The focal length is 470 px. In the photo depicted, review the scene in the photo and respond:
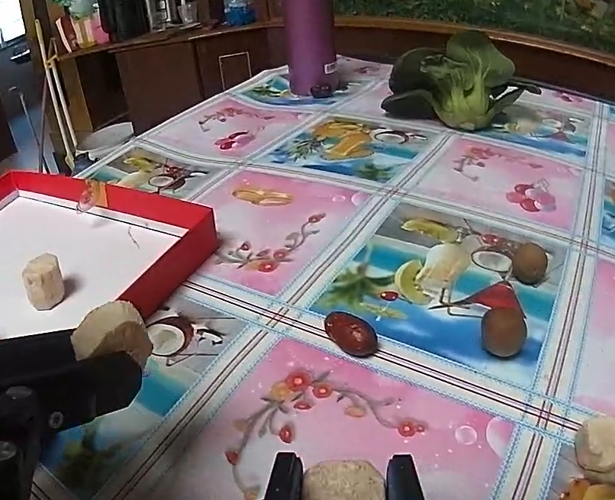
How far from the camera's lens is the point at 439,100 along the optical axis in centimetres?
45.3

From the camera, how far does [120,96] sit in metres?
2.11

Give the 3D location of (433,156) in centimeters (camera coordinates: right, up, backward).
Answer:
(11.0, 8.7, -40.5)

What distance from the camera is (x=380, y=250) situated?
0.961 ft

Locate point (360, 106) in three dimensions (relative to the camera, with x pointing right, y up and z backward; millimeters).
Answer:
(58, 169, -528)

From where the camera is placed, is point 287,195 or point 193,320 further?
point 287,195

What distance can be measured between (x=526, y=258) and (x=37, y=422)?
0.808 feet

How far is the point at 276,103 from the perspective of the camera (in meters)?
0.57

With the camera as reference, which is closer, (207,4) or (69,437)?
(69,437)

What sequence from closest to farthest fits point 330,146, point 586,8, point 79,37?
point 330,146
point 586,8
point 79,37

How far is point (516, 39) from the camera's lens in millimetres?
1091

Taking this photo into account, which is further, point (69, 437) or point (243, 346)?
point (243, 346)

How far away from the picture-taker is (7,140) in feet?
10.31

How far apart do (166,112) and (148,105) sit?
9.9 cm

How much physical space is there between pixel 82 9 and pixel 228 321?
1.94 m

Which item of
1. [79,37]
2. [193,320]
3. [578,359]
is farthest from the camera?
[79,37]

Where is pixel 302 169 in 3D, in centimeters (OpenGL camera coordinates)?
(-0.5, 6.8, -39.4)

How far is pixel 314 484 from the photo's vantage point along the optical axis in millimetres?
106

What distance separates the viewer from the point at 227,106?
1.811 ft

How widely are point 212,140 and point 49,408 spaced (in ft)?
1.32

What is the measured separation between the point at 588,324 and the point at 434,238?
0.11 metres

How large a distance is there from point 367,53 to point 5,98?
12.465ft

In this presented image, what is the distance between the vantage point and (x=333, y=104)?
54.0 cm
